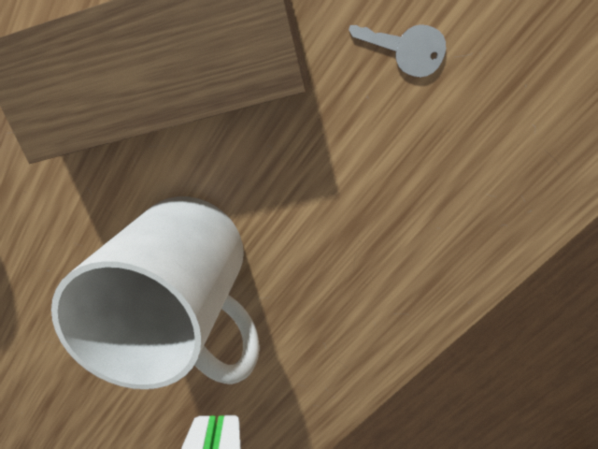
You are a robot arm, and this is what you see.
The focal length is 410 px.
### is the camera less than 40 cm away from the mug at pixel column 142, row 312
yes

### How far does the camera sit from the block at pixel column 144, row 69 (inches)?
8.1

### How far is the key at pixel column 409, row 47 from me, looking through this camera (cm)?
21.9

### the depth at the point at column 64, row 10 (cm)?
23.1

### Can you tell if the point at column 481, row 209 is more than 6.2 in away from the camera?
yes

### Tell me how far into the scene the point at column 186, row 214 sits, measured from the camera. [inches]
9.5

